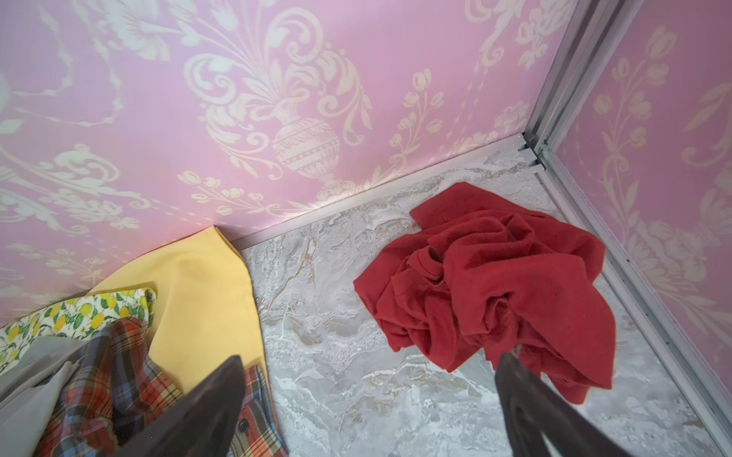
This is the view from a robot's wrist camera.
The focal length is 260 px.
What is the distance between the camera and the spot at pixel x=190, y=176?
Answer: Approximately 31.3 cm.
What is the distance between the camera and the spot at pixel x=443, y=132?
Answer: Approximately 36.1 cm.
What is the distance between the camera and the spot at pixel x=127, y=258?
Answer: Approximately 41.9 cm.
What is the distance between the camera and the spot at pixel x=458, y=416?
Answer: Approximately 27.0 cm.
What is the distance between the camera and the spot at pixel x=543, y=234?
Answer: Approximately 29.2 cm.
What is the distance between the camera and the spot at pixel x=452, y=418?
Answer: Approximately 27.1 cm.
